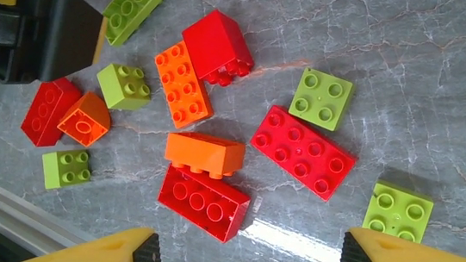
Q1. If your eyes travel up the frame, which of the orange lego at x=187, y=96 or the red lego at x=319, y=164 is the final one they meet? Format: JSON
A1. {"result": "the orange lego"}

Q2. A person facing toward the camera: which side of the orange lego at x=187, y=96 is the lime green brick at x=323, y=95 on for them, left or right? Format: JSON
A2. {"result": "left"}

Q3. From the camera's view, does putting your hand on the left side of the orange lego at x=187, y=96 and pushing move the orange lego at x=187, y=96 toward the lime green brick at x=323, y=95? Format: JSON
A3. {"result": "yes"}

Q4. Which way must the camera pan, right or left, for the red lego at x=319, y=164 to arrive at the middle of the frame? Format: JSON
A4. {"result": "right"}

